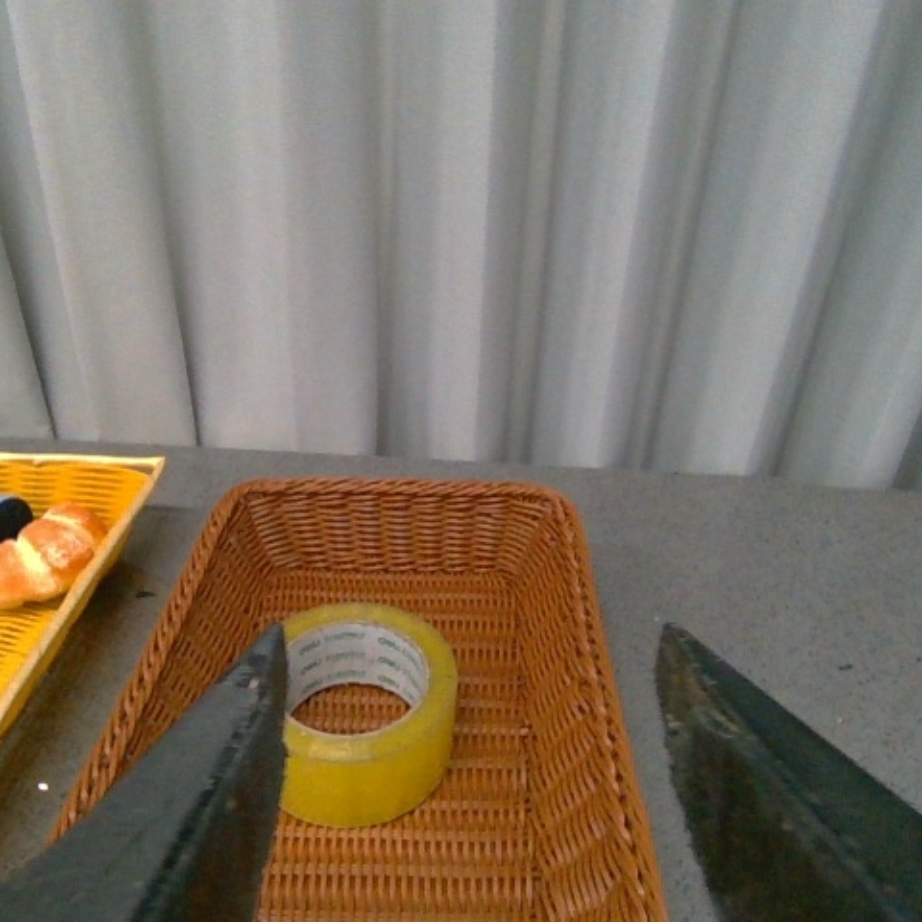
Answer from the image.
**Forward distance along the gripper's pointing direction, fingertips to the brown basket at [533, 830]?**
15.8 centimeters

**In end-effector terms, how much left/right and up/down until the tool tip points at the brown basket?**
right 5.9 centimeters, down 26.9 centimeters

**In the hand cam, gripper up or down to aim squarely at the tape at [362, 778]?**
down

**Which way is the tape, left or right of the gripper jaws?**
left

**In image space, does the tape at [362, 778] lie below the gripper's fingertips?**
yes

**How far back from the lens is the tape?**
35.2 centimeters

